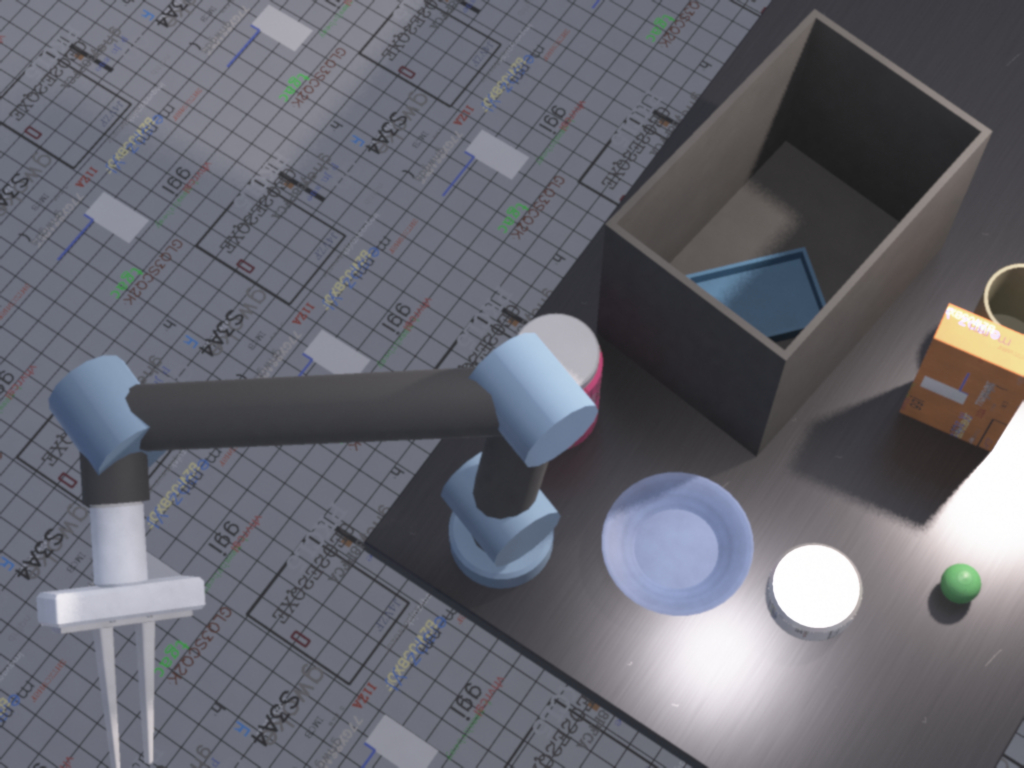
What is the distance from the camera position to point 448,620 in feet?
8.065

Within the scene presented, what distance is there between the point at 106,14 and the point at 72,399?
142.2cm

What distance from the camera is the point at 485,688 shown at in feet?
7.943

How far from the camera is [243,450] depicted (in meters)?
2.556

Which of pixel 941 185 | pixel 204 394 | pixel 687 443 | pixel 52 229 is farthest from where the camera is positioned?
pixel 52 229

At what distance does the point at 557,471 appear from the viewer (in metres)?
1.797

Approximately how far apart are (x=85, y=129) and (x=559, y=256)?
72.2cm

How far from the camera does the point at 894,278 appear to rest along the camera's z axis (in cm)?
177.9

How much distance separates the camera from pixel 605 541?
174.7 centimetres

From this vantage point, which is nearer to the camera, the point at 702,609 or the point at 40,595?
the point at 40,595

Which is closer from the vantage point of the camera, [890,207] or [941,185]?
[941,185]

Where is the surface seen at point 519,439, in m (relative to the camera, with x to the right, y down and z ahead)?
(0.006, 0.044, 1.486)

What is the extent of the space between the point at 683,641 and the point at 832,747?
0.532ft

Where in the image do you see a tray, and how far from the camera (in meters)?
(768, 292), 1.866 meters

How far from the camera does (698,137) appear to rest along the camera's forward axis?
169.1 cm

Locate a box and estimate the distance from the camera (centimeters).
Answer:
(969, 379), 170.1 centimeters

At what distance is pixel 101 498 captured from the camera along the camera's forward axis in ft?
5.134

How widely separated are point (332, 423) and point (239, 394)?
0.272ft

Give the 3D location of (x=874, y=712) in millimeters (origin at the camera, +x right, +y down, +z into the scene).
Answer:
(326, 296, 1701)
